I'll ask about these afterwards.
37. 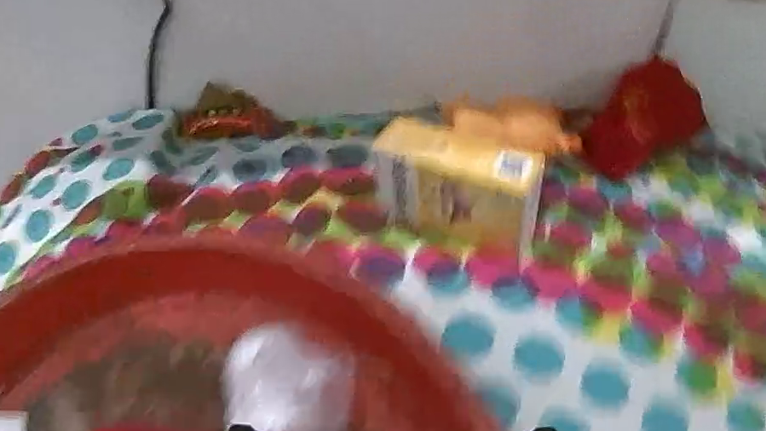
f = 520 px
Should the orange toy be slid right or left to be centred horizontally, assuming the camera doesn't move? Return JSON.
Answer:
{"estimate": "left"}
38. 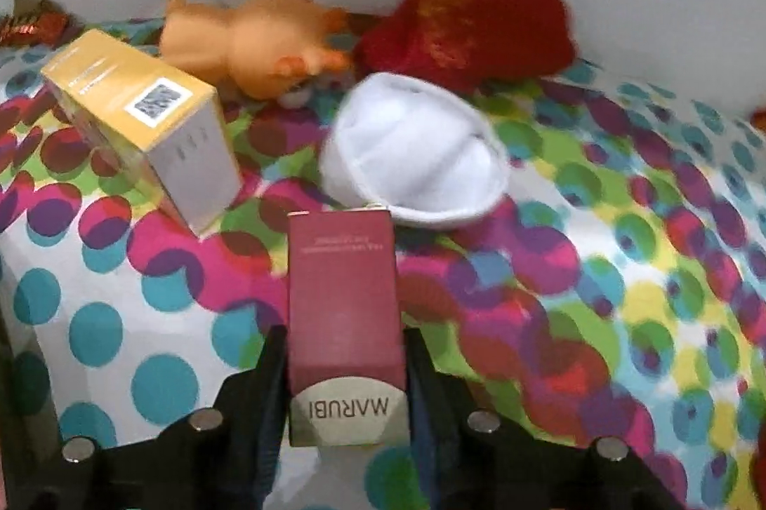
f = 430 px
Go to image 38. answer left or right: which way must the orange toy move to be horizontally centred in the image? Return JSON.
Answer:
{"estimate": "right"}
